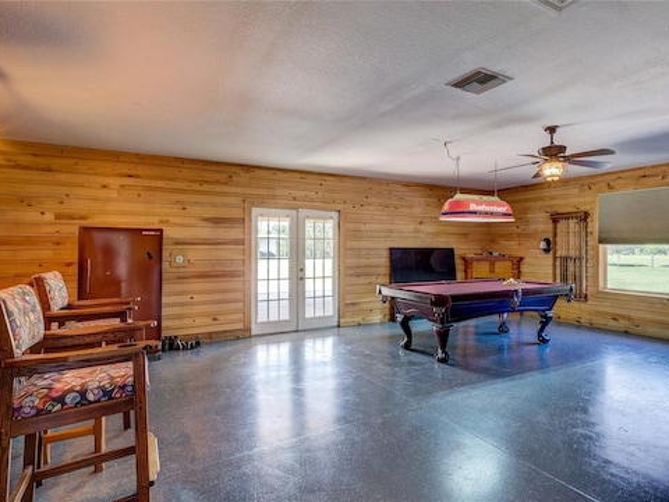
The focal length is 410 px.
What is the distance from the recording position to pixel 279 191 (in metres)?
6.57

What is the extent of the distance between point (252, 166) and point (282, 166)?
0.43 m

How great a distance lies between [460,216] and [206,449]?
357 centimetres

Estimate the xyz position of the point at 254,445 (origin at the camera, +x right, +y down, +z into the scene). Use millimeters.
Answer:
(-542, 1347, 2932)

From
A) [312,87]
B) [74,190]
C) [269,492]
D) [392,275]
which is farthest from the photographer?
[392,275]

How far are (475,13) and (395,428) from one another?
279 centimetres

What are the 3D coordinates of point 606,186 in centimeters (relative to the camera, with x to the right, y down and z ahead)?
(444, -105, 633)

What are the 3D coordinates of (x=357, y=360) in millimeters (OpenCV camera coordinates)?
(292, 1308, 4940)

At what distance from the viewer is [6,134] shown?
16.0 ft

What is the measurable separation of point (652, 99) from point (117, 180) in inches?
234

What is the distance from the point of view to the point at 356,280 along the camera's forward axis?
7.25 m

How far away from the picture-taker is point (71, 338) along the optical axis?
107 inches

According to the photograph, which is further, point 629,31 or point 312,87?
point 312,87

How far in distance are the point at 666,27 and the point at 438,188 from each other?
232 inches

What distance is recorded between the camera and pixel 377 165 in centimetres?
620

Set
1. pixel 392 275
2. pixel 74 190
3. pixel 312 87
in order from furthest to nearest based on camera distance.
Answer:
pixel 392 275
pixel 74 190
pixel 312 87

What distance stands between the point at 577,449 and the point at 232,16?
343 centimetres

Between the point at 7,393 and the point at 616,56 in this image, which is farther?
the point at 616,56

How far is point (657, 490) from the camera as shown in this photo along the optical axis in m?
2.17

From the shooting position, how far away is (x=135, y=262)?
217 inches

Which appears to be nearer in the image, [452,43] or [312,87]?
[452,43]

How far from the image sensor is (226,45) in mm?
2611

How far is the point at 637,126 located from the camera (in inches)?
154
